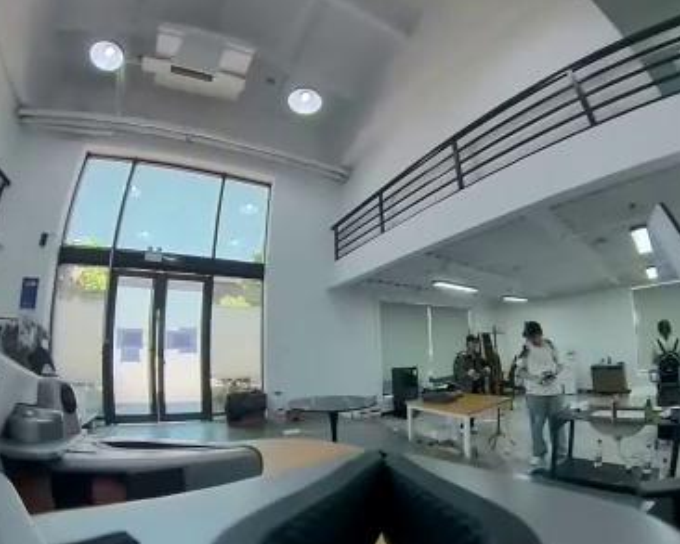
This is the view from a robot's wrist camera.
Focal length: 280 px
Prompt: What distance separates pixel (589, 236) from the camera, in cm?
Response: Approximately 266.0 centimeters.

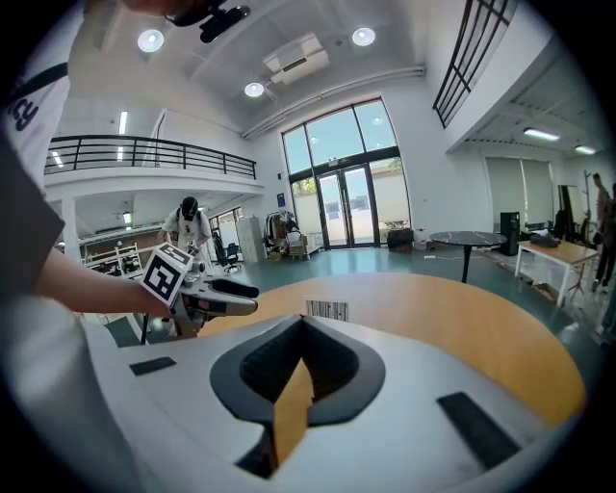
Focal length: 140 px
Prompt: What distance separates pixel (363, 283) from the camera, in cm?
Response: Approximately 54.2 centimeters.

